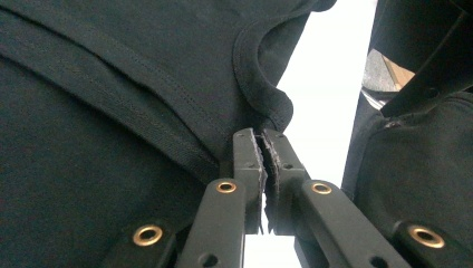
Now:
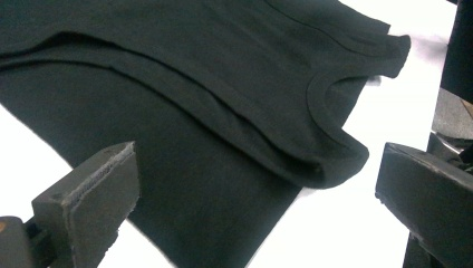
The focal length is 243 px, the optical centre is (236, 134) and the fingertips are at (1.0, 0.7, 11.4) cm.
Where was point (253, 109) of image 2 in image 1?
[161, 76]
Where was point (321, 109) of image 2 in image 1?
[250, 69]
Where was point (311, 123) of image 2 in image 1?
[236, 89]
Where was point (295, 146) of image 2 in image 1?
[214, 125]
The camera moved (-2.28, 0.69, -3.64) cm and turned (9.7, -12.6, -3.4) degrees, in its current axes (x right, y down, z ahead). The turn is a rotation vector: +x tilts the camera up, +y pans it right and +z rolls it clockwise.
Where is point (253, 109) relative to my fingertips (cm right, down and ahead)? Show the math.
Match in image 1: (161, 76)
Lens distortion: small
Corrected for the turn = (161, 76) rotated by (-9.7, 12.6, 3.4) degrees = (220, 117)
Shift in x = 220 - 253 = -33 px
Pixels from centre = 220 - 236 = -16 px
Depth = (focal length * move right - pixels from centre * move ahead) / shift = (243 * (-2.28) - (-16) * (-3.64)) / (-33) = (-554.04 - 58.24) / (-33) = -612.28 / (-33) = 18.6 cm
Right of the camera = (x - centre x) * depth / focal length = (253 - 236) * 18.6 / 243 = 1.3 cm
Down from the camera = (y - centre y) * depth / focal length = (109 - 134) * 18.6 / 243 = -1.9 cm
Offset = (right, down, depth) - fingertips = (1.3, -1.9, 18.6) - (1.0, 0.7, 11.4) = (0.3, -2.6, 7.2) cm
Between the fingers? no
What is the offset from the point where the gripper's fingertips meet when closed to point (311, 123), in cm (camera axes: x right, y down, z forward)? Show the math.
Match in image 1: (236, 89)
Lens distortion: small
Corrected for the turn = (236, 89) rotated by (-9.7, 12.6, 3.4) degrees = (291, 132)
Shift in x = 291 - 311 = -20 px
Pixels from centre = 291 - 236 = 55 px
Depth = (focal length * move right - pixels from centre * move ahead) / shift = (243 * (-2.28) - 55 * (-3.64)) / (-20) = (-554.04 - (-200.2)) / (-20) = -353.84 / (-20) = 17.7 cm
Right of the camera = (x - centre x) * depth / focal length = (311 - 236) * 17.7 / 243 = 5.5 cm
Down from the camera = (y - centre y) * depth / focal length = (123 - 134) * 17.7 / 243 = -0.8 cm
Offset = (right, down, depth) - fingertips = (5.5, -0.8, 17.7) - (1.0, 0.7, 11.4) = (4.5, -1.5, 6.3) cm
Between the fingers? no
